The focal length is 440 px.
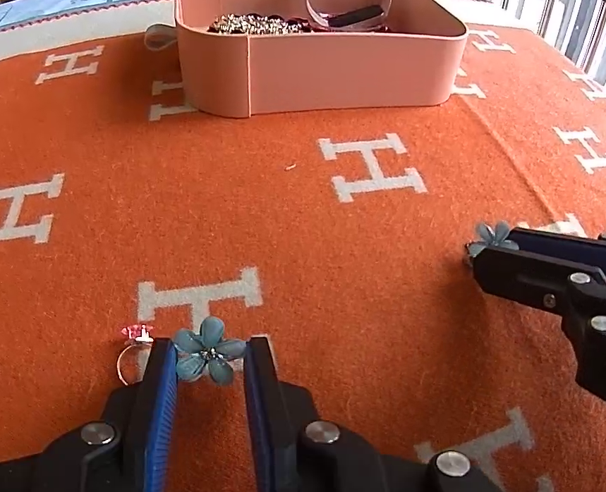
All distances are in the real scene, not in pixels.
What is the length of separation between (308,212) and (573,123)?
9.12 inches

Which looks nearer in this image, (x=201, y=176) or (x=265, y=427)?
(x=265, y=427)

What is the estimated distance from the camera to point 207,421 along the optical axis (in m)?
0.127

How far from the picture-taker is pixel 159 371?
0.312 feet

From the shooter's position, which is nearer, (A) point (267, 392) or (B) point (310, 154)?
(A) point (267, 392)

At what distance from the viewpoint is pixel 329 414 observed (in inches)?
5.22

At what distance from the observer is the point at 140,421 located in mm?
77

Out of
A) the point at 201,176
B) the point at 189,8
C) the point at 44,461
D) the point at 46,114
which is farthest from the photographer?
the point at 189,8

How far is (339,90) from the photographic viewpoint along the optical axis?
0.751 feet

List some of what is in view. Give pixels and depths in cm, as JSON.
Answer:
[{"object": "blue flower clip", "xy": [207, 358], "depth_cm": 12.4}]

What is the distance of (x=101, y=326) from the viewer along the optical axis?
142 mm

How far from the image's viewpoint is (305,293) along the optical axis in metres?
0.160

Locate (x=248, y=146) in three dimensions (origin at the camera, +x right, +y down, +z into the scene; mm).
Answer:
(-26, -49, 209)

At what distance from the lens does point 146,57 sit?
0.869 feet

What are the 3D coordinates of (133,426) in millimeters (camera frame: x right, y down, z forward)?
(-32, 36, 76)

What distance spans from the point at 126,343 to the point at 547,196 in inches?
8.57

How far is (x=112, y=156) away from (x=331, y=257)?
0.390ft

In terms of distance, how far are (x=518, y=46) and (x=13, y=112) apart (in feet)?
1.379
